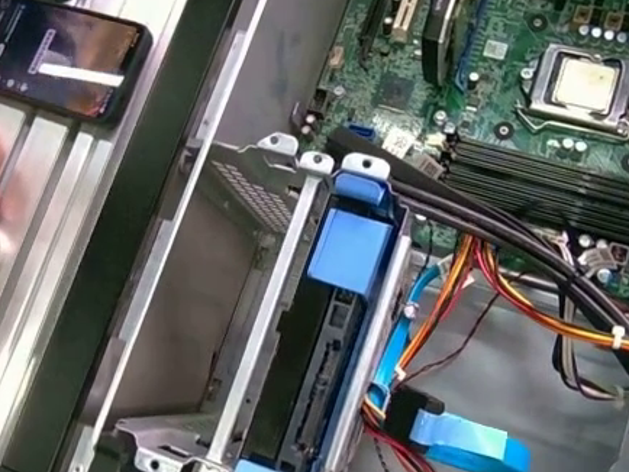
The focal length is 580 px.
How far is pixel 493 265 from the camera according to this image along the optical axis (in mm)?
269

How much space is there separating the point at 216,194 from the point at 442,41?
141 millimetres

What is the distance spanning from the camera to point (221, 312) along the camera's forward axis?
0.334 m

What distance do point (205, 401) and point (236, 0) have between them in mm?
228

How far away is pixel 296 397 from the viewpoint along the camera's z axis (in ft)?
0.638

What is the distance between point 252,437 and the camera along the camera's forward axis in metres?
0.193

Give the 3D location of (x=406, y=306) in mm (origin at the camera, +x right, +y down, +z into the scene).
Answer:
(44, 34, 271)

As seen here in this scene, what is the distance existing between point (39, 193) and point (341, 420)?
1.045 feet

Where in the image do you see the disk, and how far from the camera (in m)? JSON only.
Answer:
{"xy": [339, 239], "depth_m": 0.202}

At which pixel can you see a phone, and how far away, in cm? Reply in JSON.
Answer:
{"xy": [39, 47], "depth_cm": 43.5}

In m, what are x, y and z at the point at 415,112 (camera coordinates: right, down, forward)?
(0.063, -0.076, 0.362)

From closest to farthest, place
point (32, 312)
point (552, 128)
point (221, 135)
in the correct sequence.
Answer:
point (221, 135), point (552, 128), point (32, 312)

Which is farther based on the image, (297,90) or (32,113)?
(32,113)

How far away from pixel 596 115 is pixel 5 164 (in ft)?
1.326

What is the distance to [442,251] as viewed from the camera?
0.340 meters

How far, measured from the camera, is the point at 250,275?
1.198ft

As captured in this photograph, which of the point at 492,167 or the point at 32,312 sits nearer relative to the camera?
the point at 492,167

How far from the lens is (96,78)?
417 mm

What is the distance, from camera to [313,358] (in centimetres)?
19.7
